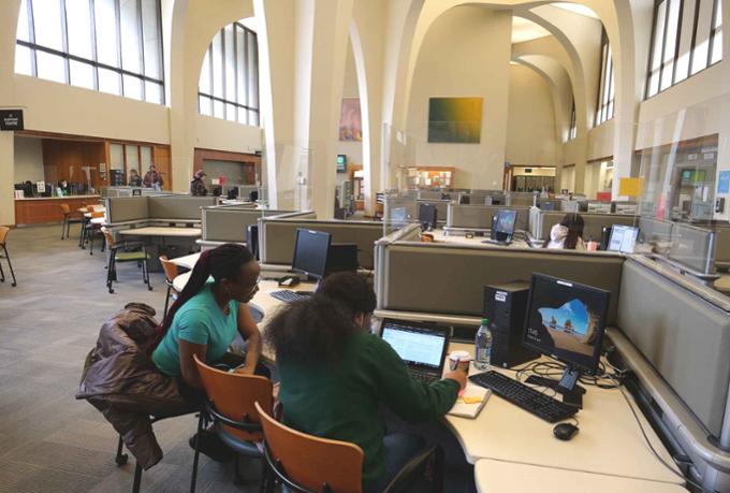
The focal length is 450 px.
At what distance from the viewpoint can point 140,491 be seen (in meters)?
2.25

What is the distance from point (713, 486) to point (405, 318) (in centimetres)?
152

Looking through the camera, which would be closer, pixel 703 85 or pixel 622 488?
pixel 622 488

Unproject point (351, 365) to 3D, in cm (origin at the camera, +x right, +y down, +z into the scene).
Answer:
(-4, 37, 142)

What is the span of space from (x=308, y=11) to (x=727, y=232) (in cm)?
661

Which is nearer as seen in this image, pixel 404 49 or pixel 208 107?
pixel 404 49

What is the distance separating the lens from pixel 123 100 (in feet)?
43.8

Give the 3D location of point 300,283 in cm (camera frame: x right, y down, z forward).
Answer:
(-53, 30, 370)

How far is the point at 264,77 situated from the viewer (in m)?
7.71

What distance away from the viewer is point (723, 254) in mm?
4418

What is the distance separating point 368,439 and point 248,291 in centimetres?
101

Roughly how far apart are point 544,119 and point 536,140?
1.27m

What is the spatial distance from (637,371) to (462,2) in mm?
15660

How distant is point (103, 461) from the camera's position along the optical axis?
2.49 metres

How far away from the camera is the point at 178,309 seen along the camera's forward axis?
2.07m

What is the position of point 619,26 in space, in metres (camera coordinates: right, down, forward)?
(6.56, -5.66, 11.63)

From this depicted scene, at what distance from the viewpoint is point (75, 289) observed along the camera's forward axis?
6.03 m

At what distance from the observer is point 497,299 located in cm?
218

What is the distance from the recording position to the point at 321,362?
1.41 metres

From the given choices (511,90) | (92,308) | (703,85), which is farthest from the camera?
(511,90)

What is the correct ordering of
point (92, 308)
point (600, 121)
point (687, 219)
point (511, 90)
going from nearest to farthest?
point (687, 219) → point (92, 308) → point (600, 121) → point (511, 90)

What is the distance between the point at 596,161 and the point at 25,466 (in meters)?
18.3

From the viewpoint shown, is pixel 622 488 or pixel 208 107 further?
pixel 208 107
